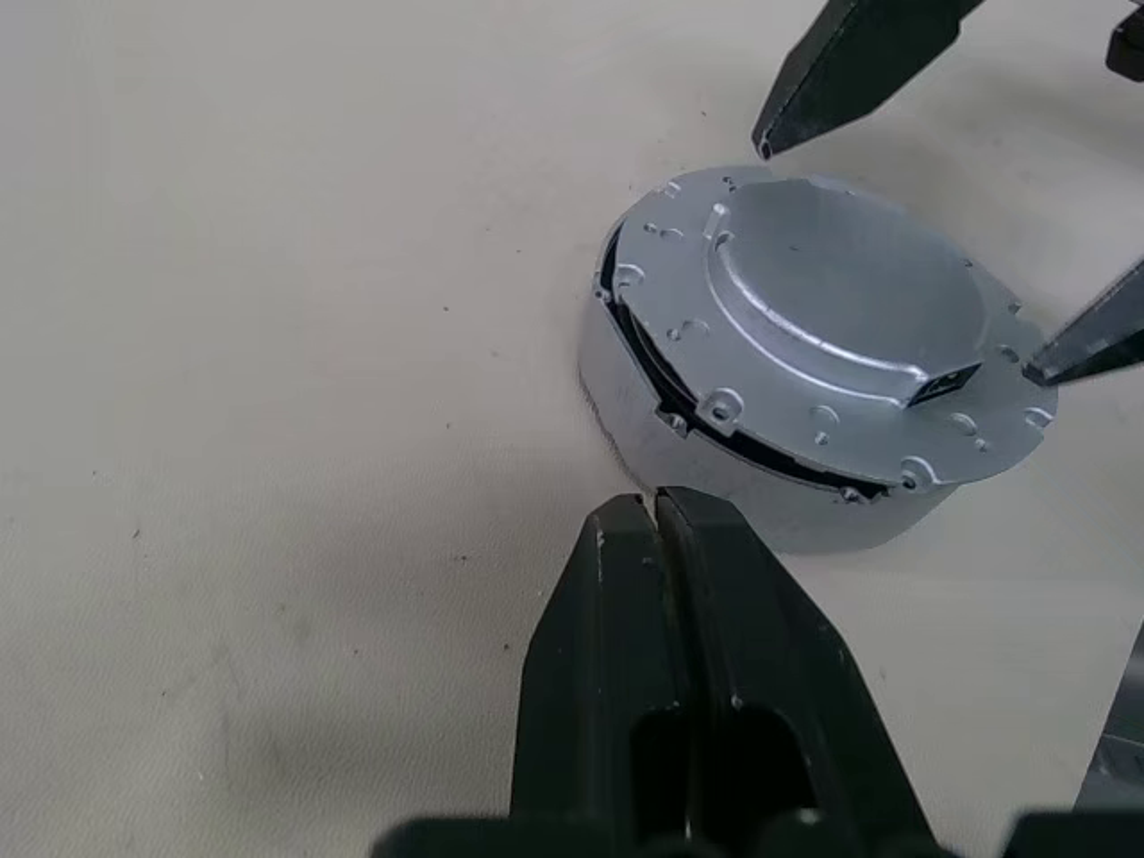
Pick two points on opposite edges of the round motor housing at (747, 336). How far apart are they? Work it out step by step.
Physical size ≈ 8.7 cm
Endpoints: (597, 264), (1014, 464)
Size in pixels = √((1014 - 597)² + (464 - 264)²) = 462 px
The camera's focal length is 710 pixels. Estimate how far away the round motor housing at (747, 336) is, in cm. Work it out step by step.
Depth = focal length × physical size / size in pixels = 710 × 8.7 / 462 = 13.4 cm
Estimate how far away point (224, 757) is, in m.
0.11
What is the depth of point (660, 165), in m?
0.21
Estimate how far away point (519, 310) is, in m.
0.17
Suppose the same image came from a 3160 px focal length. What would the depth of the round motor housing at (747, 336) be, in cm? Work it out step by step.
Depth = focal length × physical size / size in pixels = 3160 × 8.7 / 462 = 59.5 cm
